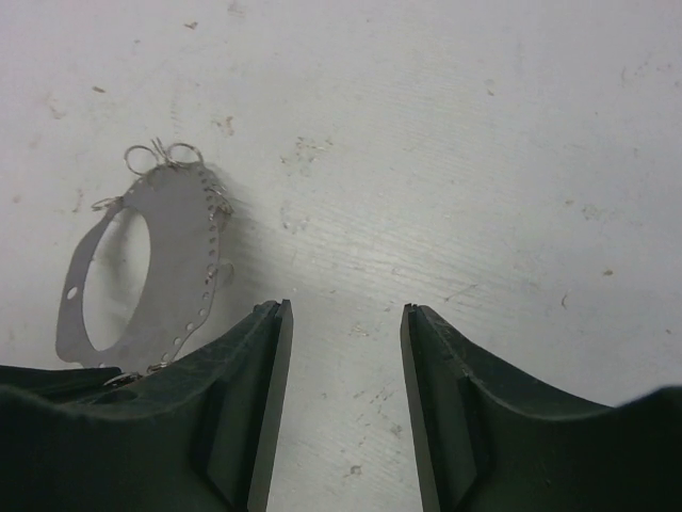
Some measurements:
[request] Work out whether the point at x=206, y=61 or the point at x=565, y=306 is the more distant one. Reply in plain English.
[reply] Probably the point at x=206, y=61.
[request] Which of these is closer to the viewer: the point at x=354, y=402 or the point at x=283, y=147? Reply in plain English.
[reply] The point at x=354, y=402.
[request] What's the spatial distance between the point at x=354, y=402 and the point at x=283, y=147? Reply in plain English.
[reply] I'd say 17.6 centimeters.
